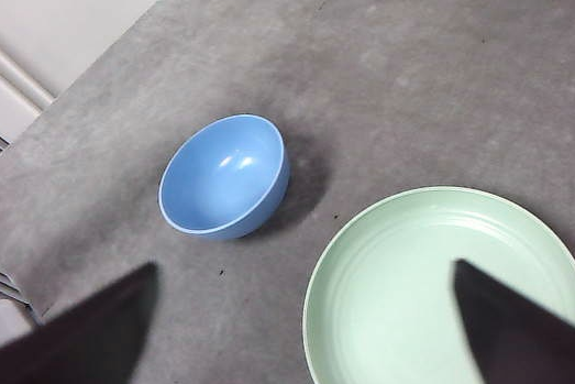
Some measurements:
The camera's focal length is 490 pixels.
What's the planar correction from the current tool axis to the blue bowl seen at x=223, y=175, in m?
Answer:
It's 0.088 meters left and 0.138 meters down.
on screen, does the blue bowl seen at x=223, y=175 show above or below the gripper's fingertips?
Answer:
The blue bowl seen at x=223, y=175 appears above the gripper's fingertips in the picture.
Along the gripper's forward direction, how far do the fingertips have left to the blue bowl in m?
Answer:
Still 0.381 meters.
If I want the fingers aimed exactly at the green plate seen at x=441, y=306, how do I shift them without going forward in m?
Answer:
0.102 meters right and 0.168 meters down.
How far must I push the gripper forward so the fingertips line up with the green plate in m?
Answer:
About 0.204 meters along the axis.
